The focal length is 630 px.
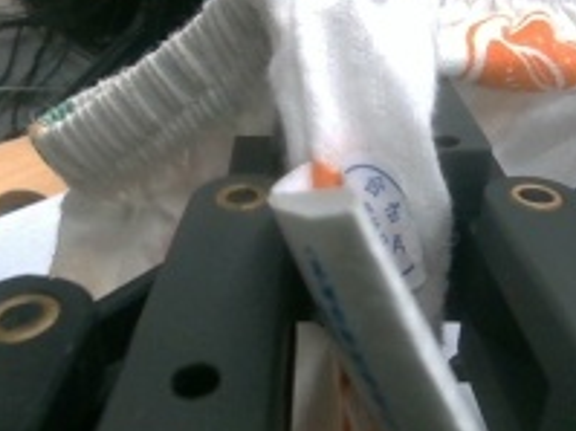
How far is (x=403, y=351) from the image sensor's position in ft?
0.231

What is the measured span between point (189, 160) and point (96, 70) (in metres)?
1.698

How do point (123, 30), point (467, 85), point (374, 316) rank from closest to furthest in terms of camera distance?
point (374, 316)
point (467, 85)
point (123, 30)

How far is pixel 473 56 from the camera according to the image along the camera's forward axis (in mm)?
106

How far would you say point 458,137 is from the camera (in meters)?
0.089

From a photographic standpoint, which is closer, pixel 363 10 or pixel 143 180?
pixel 363 10

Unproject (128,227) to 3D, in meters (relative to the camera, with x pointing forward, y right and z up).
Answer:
(0.136, -0.034, -0.002)

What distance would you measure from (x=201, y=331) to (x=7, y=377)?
17mm

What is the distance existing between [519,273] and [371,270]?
0.66 inches

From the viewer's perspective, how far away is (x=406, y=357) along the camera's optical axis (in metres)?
0.071

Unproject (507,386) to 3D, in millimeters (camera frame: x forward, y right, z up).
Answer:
(76, 26, -20)

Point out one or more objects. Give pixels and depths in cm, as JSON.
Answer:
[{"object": "bunched cloth", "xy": [377, 36], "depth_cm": 8.7}]

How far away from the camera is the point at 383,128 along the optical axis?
3.34 inches

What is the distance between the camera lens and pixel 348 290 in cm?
6.9

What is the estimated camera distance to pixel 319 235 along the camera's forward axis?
0.221 feet

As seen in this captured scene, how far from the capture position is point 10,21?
2007 millimetres

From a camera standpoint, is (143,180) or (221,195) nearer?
(221,195)
